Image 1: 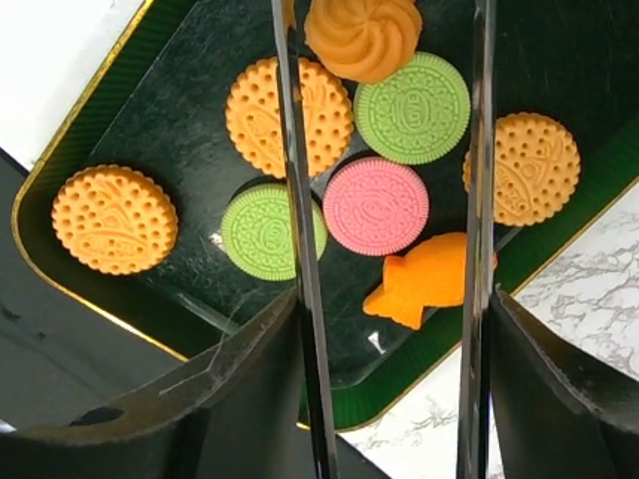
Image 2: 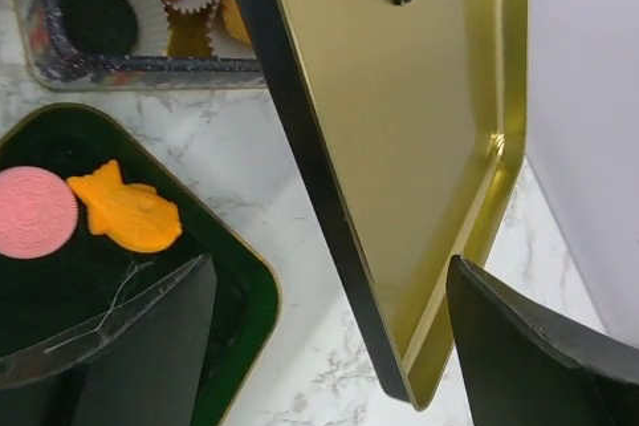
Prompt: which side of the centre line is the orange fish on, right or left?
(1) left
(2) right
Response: (1) left

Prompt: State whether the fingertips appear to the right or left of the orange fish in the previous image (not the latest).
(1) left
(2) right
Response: (1) left

